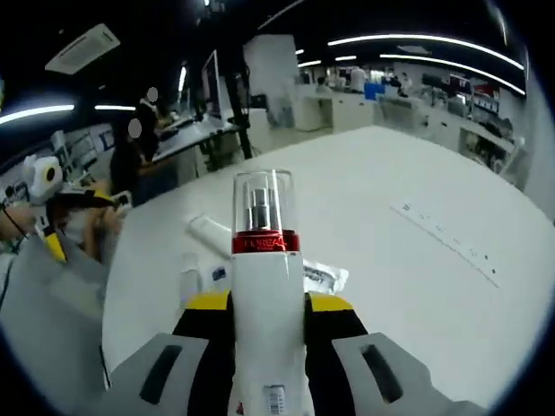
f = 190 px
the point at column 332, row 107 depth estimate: 2.56 m
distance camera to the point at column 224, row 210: 0.40 m
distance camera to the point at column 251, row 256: 0.09 m
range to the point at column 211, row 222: 0.32 m
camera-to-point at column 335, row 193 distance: 0.39 m
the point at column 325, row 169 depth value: 0.49 m
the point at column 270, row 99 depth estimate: 3.74 m
